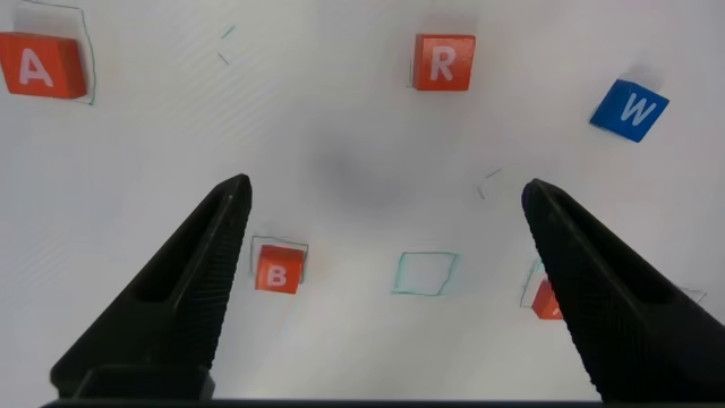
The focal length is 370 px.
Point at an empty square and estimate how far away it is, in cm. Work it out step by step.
Position in the image: (426, 273)
Opposite edges: (397, 273), (451, 273)
Size in the image = 451 - 397 = 54 px
Actual size ≈ 4.3 cm
Depth = focal length × actual size / size in the image = 370 × 4.3 / 54 = 29.5 cm
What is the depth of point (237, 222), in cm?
11.1
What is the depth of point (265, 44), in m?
0.202
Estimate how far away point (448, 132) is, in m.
0.232
